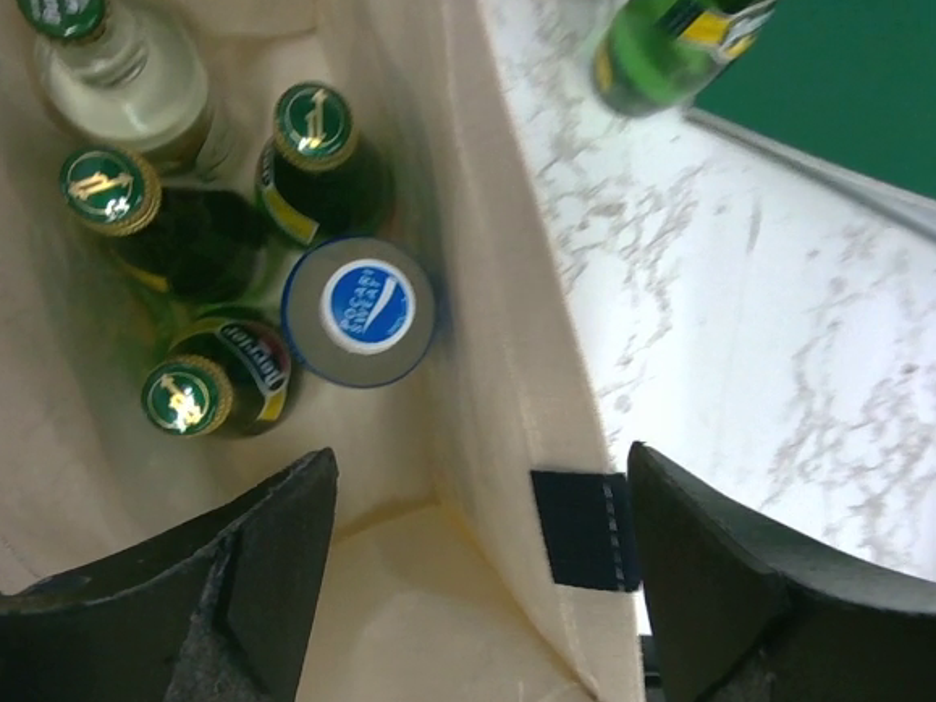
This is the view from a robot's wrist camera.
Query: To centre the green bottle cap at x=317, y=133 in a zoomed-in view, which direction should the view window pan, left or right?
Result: left
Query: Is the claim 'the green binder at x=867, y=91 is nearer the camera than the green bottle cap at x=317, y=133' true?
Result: no
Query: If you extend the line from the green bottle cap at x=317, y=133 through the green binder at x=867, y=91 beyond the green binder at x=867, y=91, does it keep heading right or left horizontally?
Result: right
